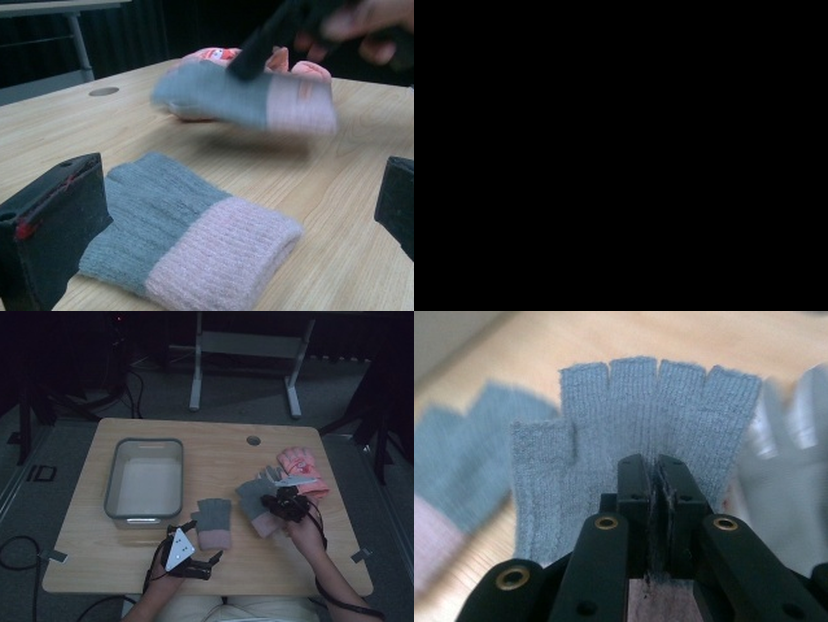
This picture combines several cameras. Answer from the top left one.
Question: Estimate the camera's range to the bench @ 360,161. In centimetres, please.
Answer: 24.0

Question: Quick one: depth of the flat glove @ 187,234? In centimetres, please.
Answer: 16.4

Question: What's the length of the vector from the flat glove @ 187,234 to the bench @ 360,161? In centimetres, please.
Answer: 16.9

